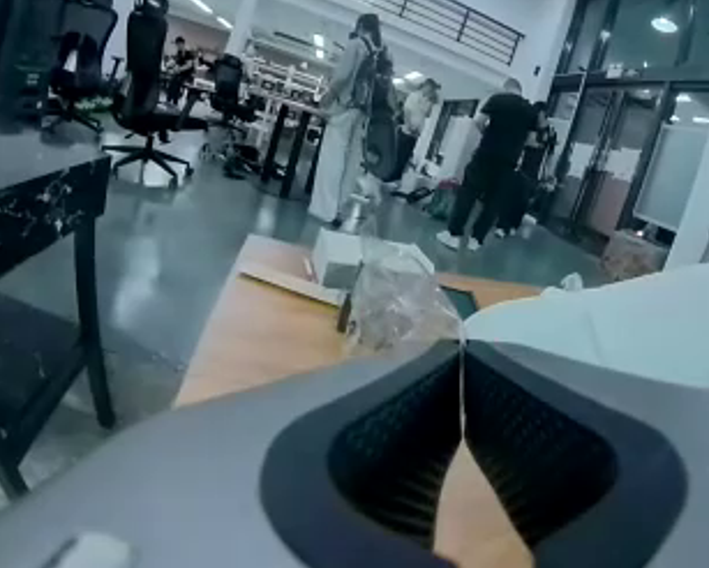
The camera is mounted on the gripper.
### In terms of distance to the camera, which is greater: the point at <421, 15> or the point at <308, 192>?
The point at <421, 15>.

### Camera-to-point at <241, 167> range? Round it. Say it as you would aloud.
Three hundred five centimetres.

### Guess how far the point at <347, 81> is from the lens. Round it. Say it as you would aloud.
Two hundred four centimetres.

